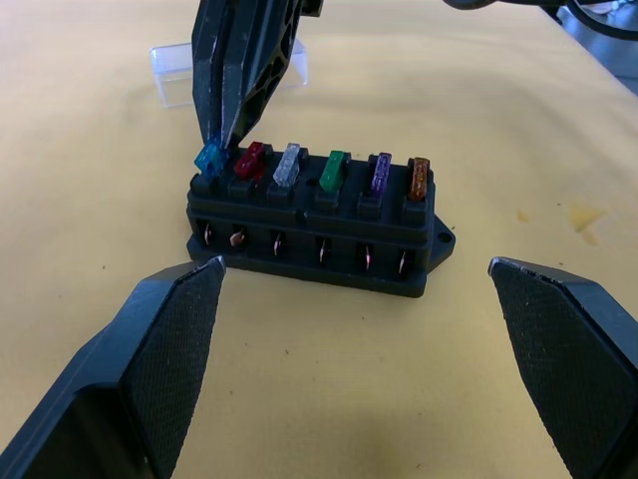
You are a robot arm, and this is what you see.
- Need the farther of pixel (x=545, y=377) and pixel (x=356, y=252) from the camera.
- Pixel (x=356, y=252)
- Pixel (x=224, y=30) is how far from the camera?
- 141 mm
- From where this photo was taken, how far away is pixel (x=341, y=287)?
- 157 mm
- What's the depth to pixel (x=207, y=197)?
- 147 mm
